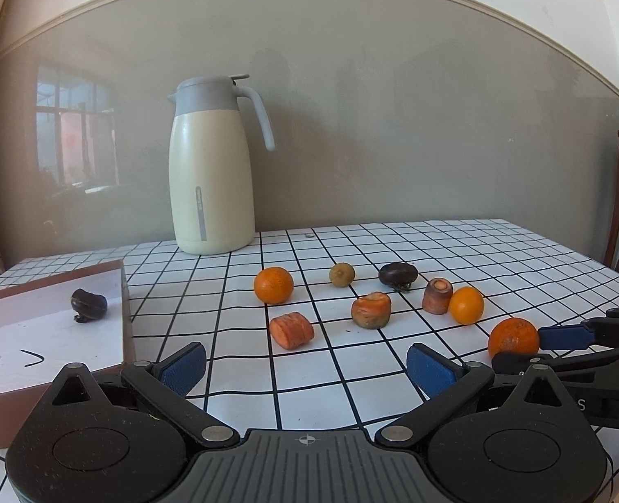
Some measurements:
### Looking at this photo, what's the depth of the spot at pixel (132, 190)? Roughly is fine.
53 cm

### what depth is the spot at pixel (399, 363) at
Roughly is fine.
21 cm

### From the camera, how far is the spot at pixel (218, 422)? Roughly is fine.
6 cm

### How far apart, point to point, are the spot at pixel (218, 422) and the spot at pixel (132, 190)? Roughly is fine.
59 cm

### Do you think the spot at pixel (399, 184) or the spot at pixel (204, 125) is closer to the camera?
the spot at pixel (204, 125)

